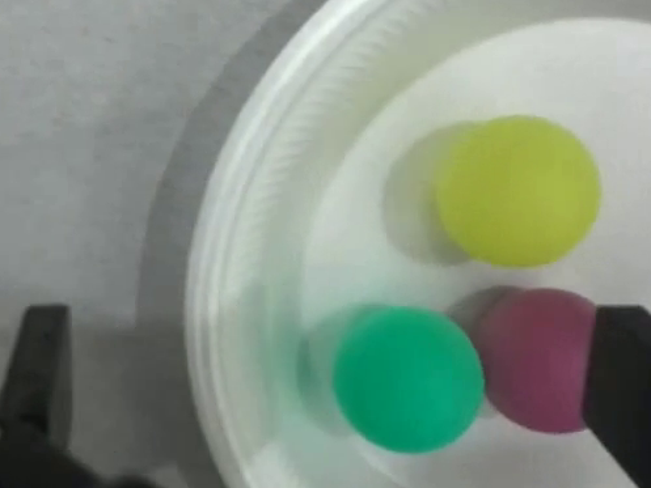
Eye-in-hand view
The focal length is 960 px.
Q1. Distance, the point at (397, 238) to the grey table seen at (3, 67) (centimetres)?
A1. 12.1

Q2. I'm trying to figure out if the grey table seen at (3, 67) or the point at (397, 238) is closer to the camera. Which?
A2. grey table seen at (3, 67)

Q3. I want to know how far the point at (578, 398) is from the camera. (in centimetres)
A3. 26.9

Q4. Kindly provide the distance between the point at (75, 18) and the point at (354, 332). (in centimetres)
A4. 11.4

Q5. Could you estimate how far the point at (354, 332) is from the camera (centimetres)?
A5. 26.8

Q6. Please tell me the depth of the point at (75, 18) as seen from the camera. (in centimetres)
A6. 24.8

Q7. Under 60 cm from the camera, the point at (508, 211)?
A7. yes

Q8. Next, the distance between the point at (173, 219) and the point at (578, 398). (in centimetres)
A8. 11.7

